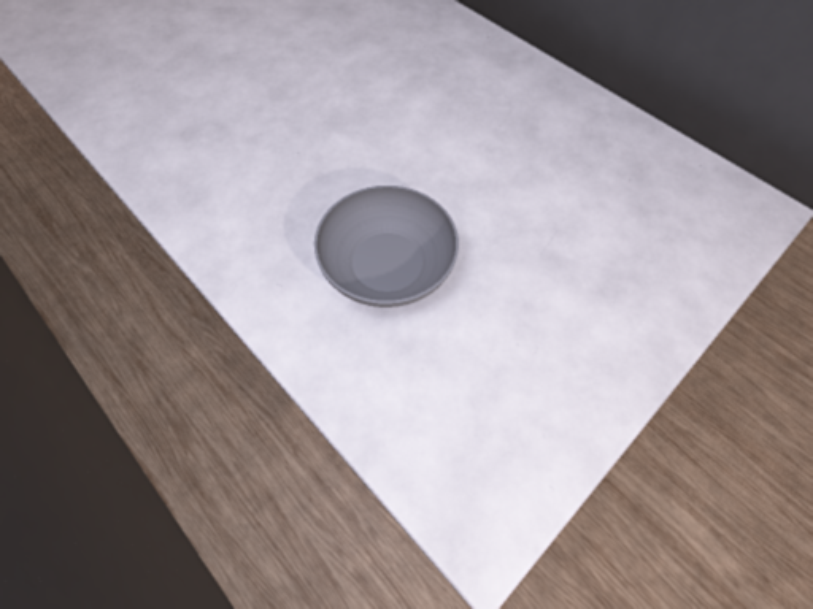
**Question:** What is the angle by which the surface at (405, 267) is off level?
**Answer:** ~0°

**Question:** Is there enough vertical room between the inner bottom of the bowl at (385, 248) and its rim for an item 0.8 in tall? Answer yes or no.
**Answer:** Yes

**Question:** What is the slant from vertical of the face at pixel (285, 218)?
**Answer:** ~90°

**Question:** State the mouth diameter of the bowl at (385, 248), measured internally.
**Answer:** ~6.0 in

